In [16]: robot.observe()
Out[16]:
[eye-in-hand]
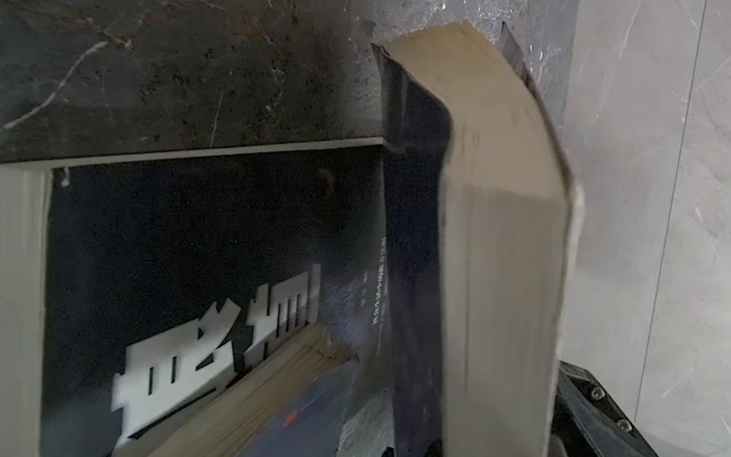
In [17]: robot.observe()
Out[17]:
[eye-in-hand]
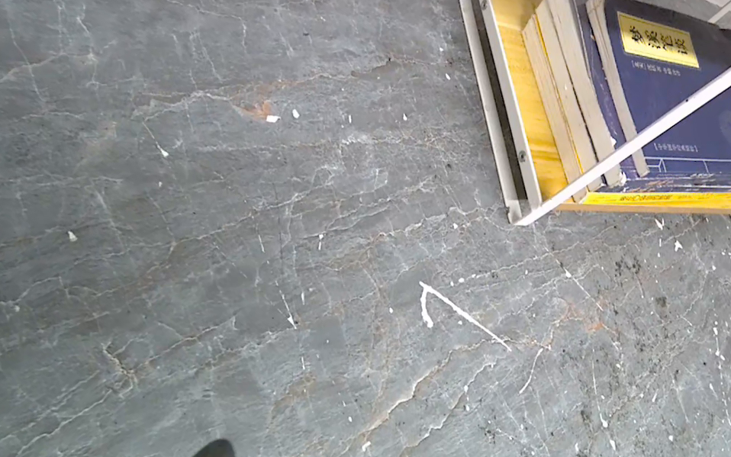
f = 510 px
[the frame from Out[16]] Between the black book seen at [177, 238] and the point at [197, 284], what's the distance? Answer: approx. 0.7 inches
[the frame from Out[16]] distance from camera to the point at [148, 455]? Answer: approx. 7.4 inches
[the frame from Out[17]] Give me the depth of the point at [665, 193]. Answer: approx. 13.0 inches
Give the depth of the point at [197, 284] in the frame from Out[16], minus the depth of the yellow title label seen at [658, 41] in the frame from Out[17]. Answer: -5.6 inches
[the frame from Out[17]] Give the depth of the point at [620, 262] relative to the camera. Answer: approx. 14.2 inches
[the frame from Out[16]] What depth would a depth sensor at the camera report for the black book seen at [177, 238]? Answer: approx. 6.9 inches
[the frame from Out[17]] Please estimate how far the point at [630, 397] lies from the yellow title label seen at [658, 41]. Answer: approx. 9.4 inches
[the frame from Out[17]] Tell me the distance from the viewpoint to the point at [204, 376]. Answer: approx. 10.1 inches
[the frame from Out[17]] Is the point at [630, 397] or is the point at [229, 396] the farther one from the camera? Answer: the point at [630, 397]
